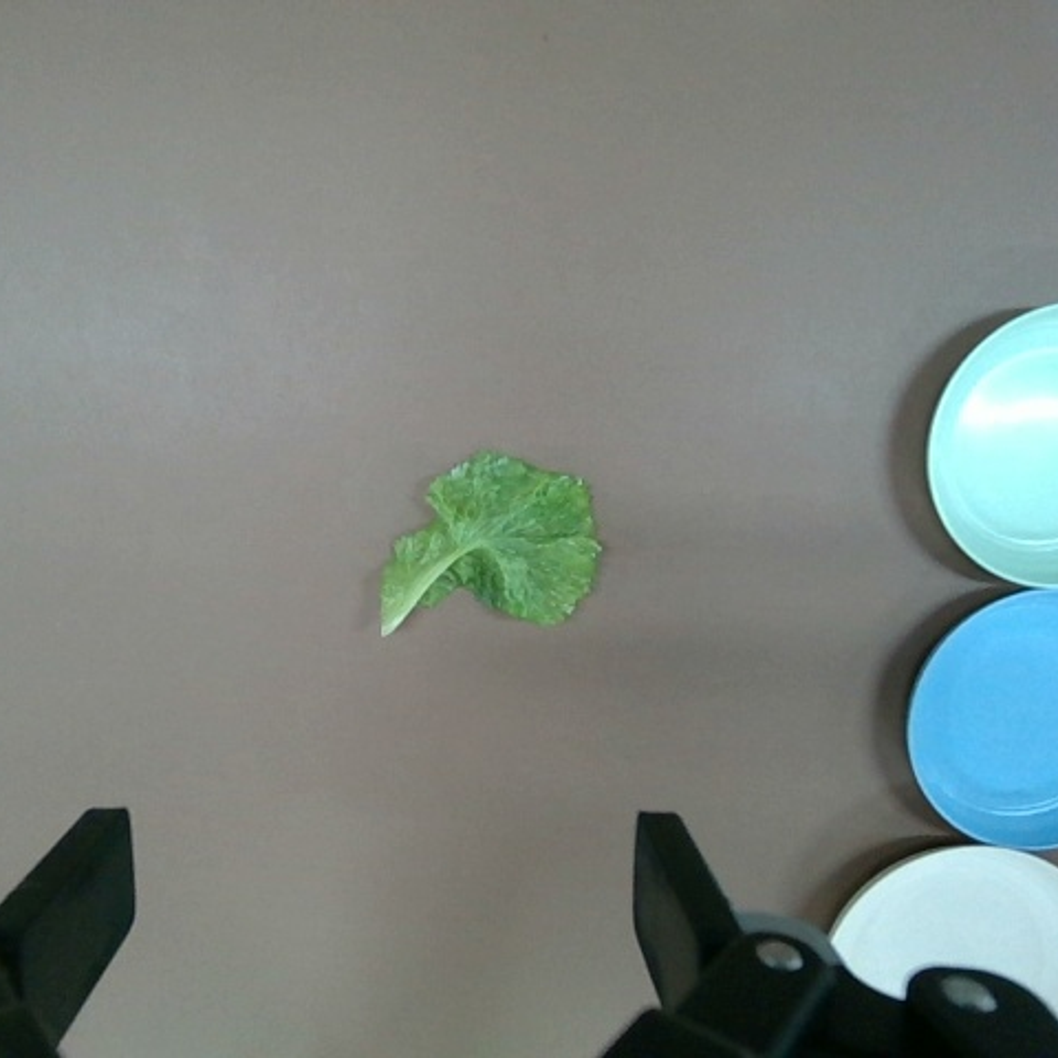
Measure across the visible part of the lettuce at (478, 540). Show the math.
True size ~ 14.0 cm
Opposite edges: (395, 545), (593, 534)
Size in pixels = sqrt((593 - 395)**2 + (545 - 534)**2) = 198 px
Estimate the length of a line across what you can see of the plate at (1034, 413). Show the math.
True size ~ 19.0 cm
Opposite edges: (1031, 311), (1031, 585)
Size in pixels = 585 - 311 = 274 px
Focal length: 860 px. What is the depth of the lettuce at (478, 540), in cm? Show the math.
Depth = focal length * true size / size in pixels = 860 * 14.0 / 198 = 60.8 cm
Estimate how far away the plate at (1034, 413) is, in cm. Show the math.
Depth = focal length * true size / size in pixels = 860 * 19.0 / 274 = 59.6 cm
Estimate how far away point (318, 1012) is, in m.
0.667
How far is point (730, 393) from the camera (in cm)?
60.6
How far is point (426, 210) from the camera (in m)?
0.587
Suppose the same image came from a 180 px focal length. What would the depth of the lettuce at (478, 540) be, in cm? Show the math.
Depth = focal length * true size / size in pixels = 180 * 14.0 / 198 = 12.7 cm
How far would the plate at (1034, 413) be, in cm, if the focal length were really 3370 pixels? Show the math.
Depth = focal length * true size / size in pixels = 3370 * 19.0 / 274 = 233.7 cm
